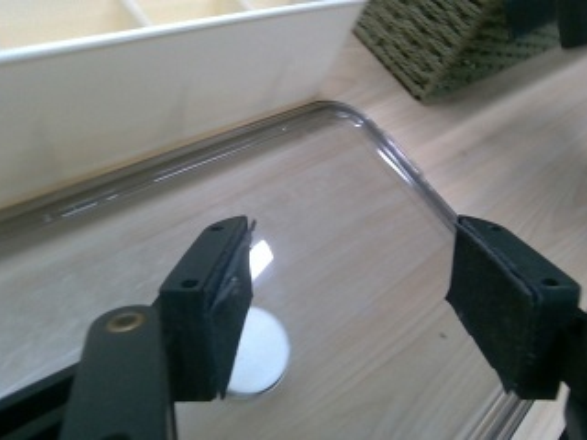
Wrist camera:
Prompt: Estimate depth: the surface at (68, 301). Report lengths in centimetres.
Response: 16.0 centimetres

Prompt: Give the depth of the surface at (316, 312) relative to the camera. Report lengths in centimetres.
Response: 18.7 centimetres

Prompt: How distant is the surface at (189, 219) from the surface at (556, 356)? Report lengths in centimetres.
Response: 15.9 centimetres

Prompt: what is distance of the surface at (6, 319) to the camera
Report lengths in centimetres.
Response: 15.2 centimetres

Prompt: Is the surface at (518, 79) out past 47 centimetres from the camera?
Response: No

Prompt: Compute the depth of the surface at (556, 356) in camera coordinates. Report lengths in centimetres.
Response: 6.8 centimetres

